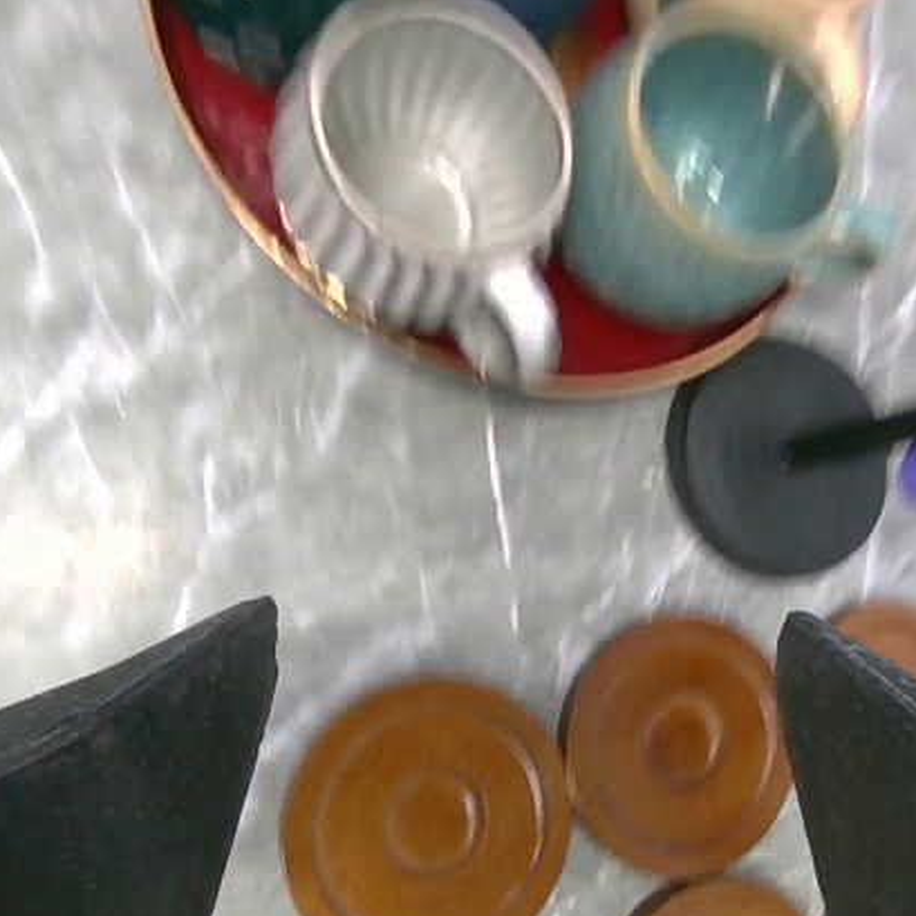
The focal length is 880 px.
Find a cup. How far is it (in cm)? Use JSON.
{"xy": [419, 133], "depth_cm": 33.4}
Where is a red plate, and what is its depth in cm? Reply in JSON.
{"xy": [614, 357], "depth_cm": 37.0}
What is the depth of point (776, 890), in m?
0.378
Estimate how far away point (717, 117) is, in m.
0.350
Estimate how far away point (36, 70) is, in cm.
30.7
